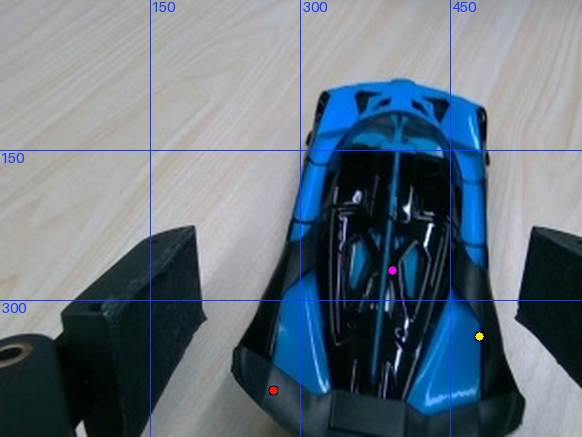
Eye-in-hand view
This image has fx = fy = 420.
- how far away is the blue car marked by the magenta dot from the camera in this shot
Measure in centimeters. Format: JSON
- {"result_cm": 10.8}
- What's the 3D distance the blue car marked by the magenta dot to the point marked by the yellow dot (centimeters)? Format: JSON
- {"result_cm": 2.7}
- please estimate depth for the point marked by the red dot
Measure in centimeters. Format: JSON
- {"result_cm": 9.5}
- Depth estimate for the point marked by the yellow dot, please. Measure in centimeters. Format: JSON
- {"result_cm": 9.9}
